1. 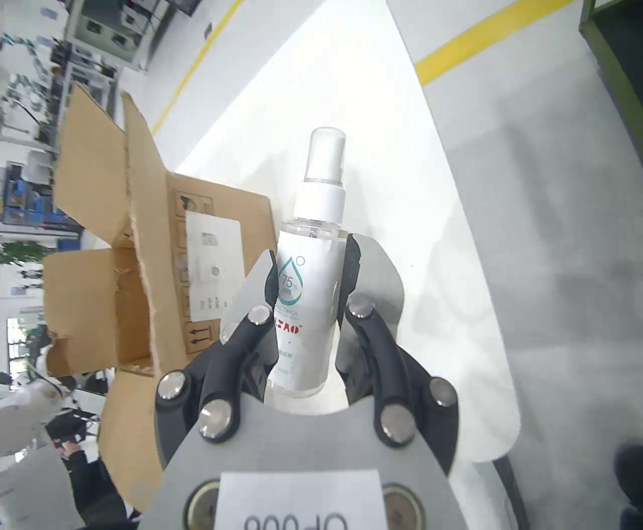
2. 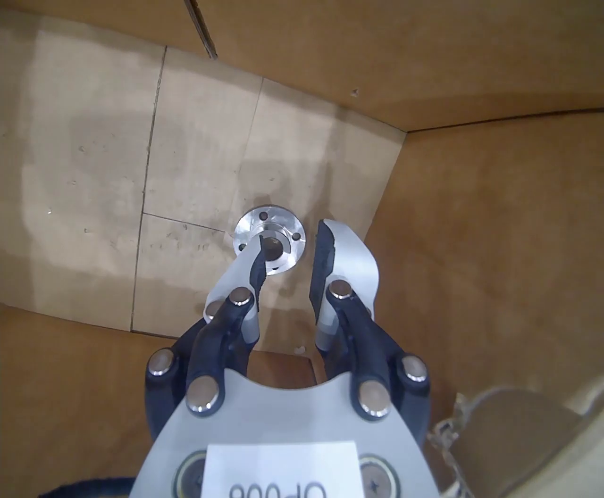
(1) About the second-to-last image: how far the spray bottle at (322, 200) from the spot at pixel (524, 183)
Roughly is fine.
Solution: 802mm
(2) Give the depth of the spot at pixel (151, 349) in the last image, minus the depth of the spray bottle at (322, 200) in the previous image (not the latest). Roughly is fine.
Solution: 76mm
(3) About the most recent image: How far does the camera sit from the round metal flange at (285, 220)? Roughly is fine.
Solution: 172mm
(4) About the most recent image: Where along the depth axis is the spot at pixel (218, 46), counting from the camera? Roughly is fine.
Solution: 118mm
